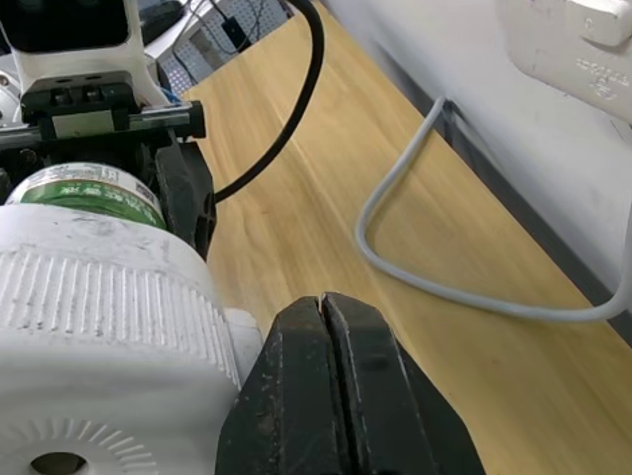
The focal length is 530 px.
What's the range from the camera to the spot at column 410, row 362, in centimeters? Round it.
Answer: 7 centimeters
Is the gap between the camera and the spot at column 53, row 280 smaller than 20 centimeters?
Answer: yep
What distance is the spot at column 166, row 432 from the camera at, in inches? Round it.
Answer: 3 inches
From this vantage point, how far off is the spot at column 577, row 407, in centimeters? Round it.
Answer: 25 centimeters
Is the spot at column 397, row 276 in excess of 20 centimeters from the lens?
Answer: yep
